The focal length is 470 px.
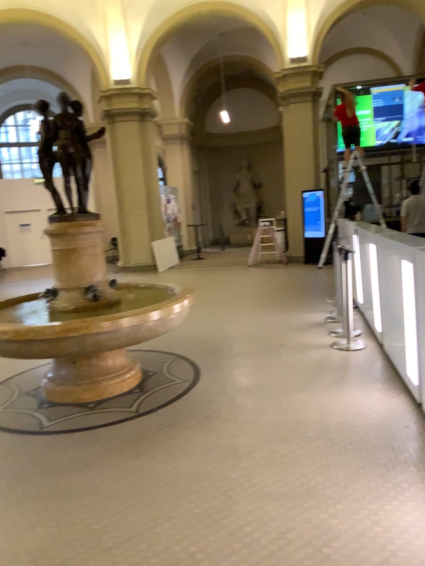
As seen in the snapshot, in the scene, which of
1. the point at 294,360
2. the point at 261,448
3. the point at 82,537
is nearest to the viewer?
the point at 82,537

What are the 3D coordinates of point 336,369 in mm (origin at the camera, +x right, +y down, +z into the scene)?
(1102, 788, 4195)

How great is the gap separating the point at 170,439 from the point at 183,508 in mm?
760

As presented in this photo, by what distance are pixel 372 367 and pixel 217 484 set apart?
2.13m

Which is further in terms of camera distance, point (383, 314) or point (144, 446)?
point (383, 314)

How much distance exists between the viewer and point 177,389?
4000mm

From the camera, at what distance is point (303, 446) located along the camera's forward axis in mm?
2922

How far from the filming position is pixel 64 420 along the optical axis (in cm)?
356

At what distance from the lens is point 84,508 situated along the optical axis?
8.07ft

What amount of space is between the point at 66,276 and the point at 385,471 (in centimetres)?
286

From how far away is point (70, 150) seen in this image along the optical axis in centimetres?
403

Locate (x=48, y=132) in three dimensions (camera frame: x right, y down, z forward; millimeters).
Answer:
(-1406, -1271, 4000)

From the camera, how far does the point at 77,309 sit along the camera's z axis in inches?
159

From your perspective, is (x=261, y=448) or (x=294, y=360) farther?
(x=294, y=360)

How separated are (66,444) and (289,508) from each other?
1.62 metres

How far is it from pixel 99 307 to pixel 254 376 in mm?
1505

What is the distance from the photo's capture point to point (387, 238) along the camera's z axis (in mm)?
3924

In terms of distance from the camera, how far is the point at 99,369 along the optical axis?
13.6 ft

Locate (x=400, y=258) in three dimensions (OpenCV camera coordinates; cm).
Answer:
(137, -17, 344)

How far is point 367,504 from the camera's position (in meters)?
2.33

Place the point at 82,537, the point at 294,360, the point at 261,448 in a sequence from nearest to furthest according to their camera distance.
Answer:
1. the point at 82,537
2. the point at 261,448
3. the point at 294,360

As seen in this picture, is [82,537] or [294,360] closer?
[82,537]

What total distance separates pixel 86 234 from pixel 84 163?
639 millimetres
